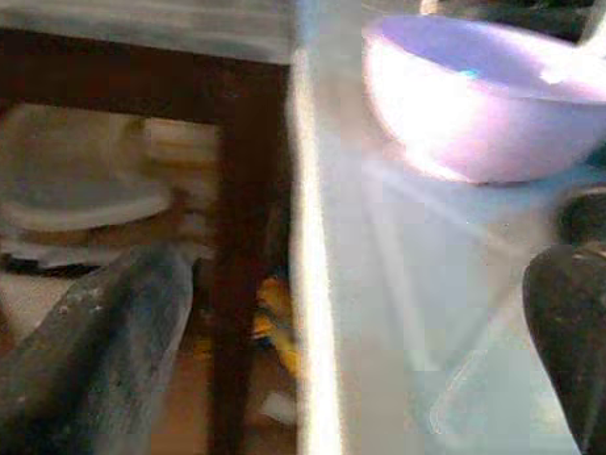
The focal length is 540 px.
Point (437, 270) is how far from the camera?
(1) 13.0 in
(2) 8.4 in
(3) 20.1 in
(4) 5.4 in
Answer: 2
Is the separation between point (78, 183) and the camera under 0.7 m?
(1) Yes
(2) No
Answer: 2
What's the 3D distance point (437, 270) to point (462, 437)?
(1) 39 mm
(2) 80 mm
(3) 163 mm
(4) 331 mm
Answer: 2
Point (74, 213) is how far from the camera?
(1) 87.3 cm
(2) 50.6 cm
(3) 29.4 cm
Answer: 1
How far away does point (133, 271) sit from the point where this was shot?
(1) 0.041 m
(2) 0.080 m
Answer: 2
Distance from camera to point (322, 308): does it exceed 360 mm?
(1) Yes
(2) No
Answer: 2
